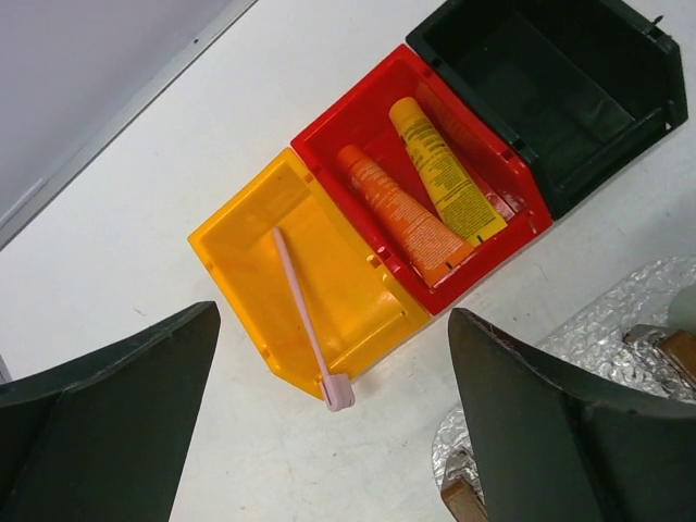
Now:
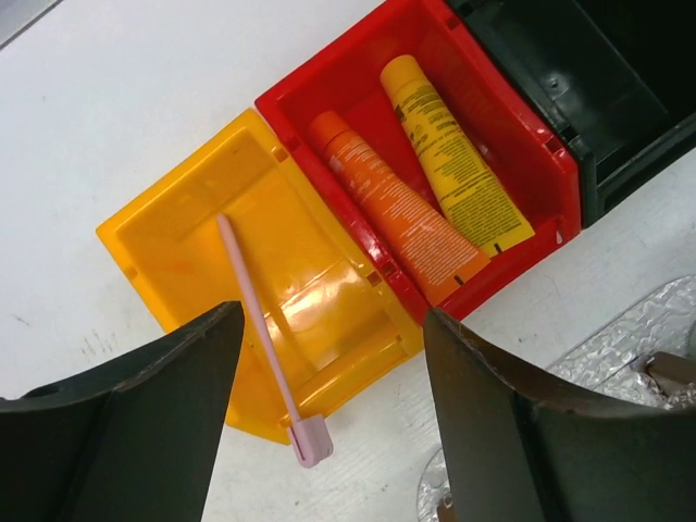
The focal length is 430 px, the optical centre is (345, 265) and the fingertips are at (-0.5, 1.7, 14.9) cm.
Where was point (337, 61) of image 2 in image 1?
[348, 108]
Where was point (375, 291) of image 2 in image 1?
[381, 278]
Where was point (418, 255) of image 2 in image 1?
[416, 247]
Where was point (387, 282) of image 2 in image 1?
[391, 270]
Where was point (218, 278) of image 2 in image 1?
[273, 276]
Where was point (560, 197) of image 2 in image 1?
[523, 195]
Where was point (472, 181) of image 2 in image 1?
[457, 188]
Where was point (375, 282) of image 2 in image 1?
[381, 271]
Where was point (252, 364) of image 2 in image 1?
[298, 340]
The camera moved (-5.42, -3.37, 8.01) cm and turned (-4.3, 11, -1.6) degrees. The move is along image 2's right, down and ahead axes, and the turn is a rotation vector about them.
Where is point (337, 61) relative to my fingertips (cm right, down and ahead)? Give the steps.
In image 1: (348, 108)
Lens distortion: small
With the camera's turn undone = (348, 108) rotated by (4.3, -11, 1.6) degrees = (268, 66)
Shift in x = 268 − 337 = -69 px
Pixels from centre = 268 − 345 = -77 px
Depth = (focal length × move right − pixels from centre × move ahead) ÷ shift = (430 × (-5.42) − (-77) × 8.01) ÷ (-69) = (-2330.6 − (-616.77)) ÷ (-69) = -1713.83 ÷ (-69) = 24.8 cm
Right of the camera = (x − centre x) × depth ÷ focal length = (337 − 345) × 24.8 ÷ 430 = -0.5 cm
Down from the camera = (y − centre y) × depth ÷ focal length = (61 − 265) × 24.8 ÷ 430 = -11.8 cm
From the fingertips = (right, down, depth) − fingertips = (-0.5, -11.8, 24.8) − (-0.5, 1.7, 14.9) = (0.0, -13.5, 9.9) cm
Between the fingers? no
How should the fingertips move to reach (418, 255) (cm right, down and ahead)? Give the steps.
In image 1: (416, 247)
Lens distortion: small
With the camera's turn undone = (416, 247) rotated by (4.3, -11, 1.6) degrees = (334, 216)
Shift in x = 334 − 418 = -84 px
Pixels from centre = 334 − 345 = -11 px
Depth = (focal length × move right − pixels from centre × move ahead) ÷ shift = (430 × (-5.42) − (-11) × 8.01) ÷ (-84) = (-2330.6 − (-88.11)) ÷ (-84) = -2242.49 ÷ (-84) = 26.7 cm
Right of the camera = (x − centre x) × depth ÷ focal length = (418 − 345) × 26.7 ÷ 430 = 4.5 cm
Down from the camera = (y − centre y) × depth ÷ focal length = (255 − 265) × 26.7 ÷ 430 = -0.6 cm
From the fingertips = (right, down, depth) − fingertips = (4.5, -0.6, 26.7) − (-0.5, 1.7, 14.9) = (5.0, -2.3, 11.8) cm
Between the fingers? no
